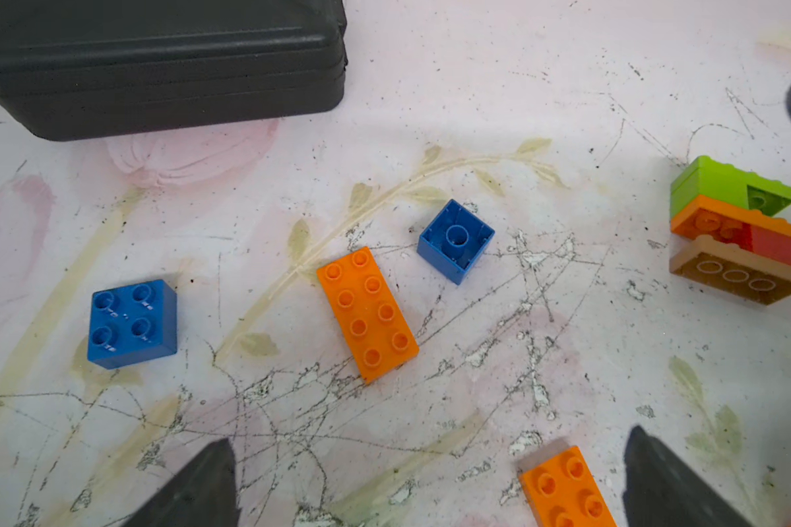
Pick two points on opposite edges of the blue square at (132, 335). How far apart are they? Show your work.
Actual size: about 3.5 cm
Edges: (123, 286), (138, 363)
Size in pixels = sqrt((138 - 123)^2 + (363 - 286)^2) = 78 px
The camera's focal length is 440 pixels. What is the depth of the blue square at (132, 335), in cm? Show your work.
Depth = focal length * actual size / size in pixels = 440 * 3.5 / 78 = 19.7 cm
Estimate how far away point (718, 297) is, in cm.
27.6
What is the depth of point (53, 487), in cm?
19.2
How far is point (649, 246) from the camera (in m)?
0.288
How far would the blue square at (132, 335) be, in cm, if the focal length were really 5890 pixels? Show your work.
Depth = focal length * actual size / size in pixels = 5890 * 3.5 / 78 = 264.3 cm
